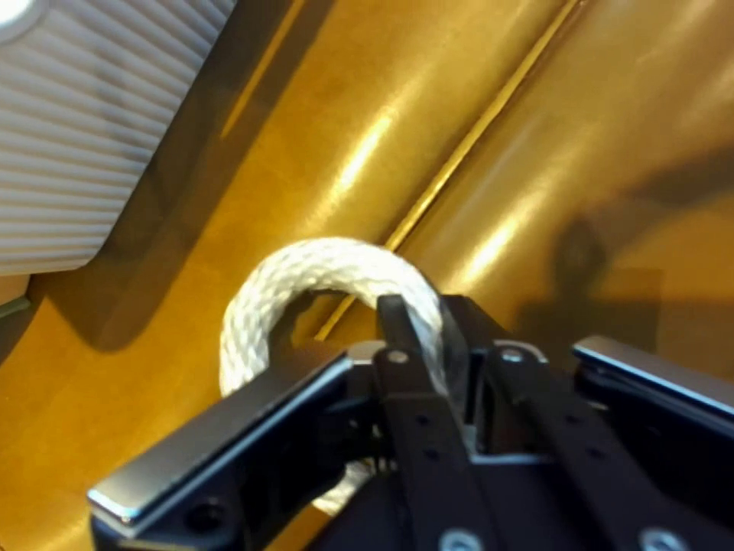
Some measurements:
pixel (x=40, y=347) camera range (cm) = 24.2
distance from camera to pixel (x=306, y=39) (cm) = 21.3
depth to pixel (x=48, y=447) (cm) = 22.6
camera-to-pixel (x=683, y=34) distance (cm) = 18.1
pixel (x=40, y=347) → pixel (x=306, y=39) length (cm) = 17.7
pixel (x=618, y=57) to pixel (x=683, y=34) dist (cm) = 1.9
depth to pixel (x=697, y=238) (cm) = 18.0
